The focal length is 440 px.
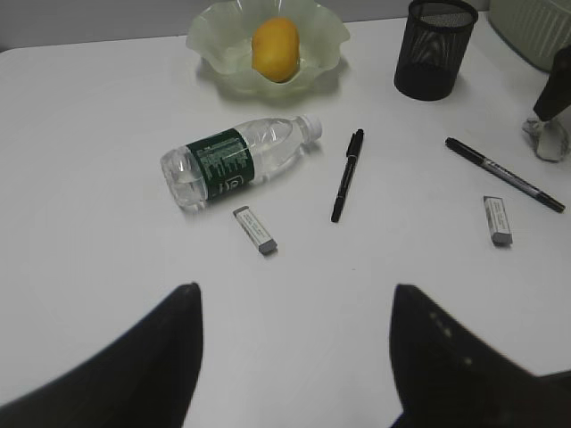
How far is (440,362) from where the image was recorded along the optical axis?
0.281 feet

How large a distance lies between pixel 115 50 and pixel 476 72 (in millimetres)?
521

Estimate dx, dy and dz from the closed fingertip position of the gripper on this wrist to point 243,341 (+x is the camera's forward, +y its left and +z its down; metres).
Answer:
(0.237, 0.037, 0.085)

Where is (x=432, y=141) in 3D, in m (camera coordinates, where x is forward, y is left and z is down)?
(0.523, -0.174, -0.067)

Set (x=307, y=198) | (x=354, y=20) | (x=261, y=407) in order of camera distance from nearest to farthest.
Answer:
(x=261, y=407) < (x=307, y=198) < (x=354, y=20)

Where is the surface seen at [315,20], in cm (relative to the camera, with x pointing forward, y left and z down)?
(62.5, -4.2, -25.1)

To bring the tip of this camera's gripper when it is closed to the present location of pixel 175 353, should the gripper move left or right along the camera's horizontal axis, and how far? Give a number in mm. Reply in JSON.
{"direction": "left", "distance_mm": 26}

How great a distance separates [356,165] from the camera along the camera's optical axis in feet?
1.620

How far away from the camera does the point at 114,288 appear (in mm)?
388

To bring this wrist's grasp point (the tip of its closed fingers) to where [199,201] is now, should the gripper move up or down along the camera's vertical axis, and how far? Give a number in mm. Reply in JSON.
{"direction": "up", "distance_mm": 27}

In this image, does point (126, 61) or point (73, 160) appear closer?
point (73, 160)

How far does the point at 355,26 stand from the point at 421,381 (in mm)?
692

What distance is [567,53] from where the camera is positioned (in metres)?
0.431

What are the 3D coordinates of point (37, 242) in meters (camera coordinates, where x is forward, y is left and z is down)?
(0.421, 0.235, 0.042)

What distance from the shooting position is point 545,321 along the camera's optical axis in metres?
0.373

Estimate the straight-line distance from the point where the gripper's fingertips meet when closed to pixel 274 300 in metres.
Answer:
0.267

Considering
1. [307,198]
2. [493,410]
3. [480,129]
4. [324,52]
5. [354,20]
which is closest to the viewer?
[493,410]

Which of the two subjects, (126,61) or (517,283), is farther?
(126,61)

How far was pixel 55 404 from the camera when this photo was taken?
0.216 ft

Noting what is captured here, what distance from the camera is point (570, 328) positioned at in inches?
14.51

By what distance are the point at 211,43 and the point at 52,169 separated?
263mm

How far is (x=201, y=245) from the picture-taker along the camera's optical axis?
1.376 ft

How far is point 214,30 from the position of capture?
2.009 feet

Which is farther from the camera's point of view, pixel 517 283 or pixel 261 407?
pixel 517 283

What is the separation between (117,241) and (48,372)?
0.412 ft

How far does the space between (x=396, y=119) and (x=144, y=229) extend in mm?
327

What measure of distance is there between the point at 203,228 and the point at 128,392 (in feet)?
1.202
